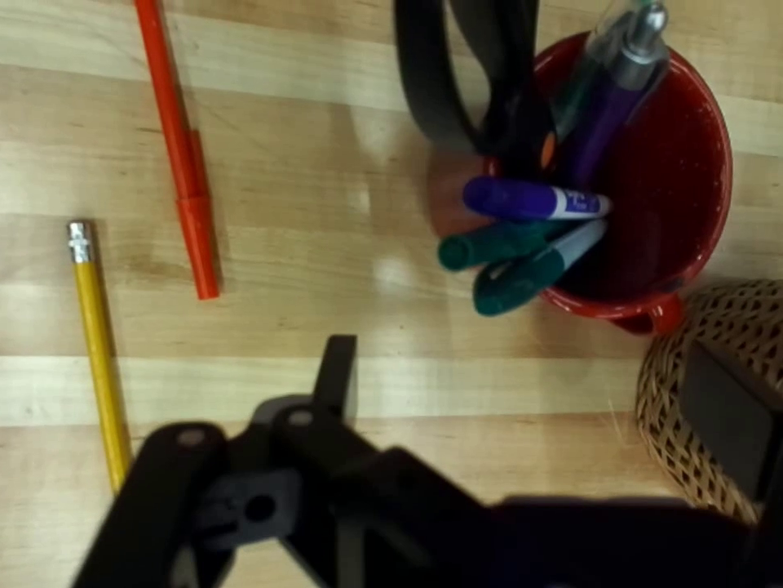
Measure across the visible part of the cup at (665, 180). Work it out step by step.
True size ≈ 8.3 cm
Edge pixels: (601, 319), (708, 88)
Size in the image = √((708 − 601)² + (319 − 88)²) = 255 px
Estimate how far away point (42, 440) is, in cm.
22.6
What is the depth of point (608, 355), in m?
0.289
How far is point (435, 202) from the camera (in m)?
0.259
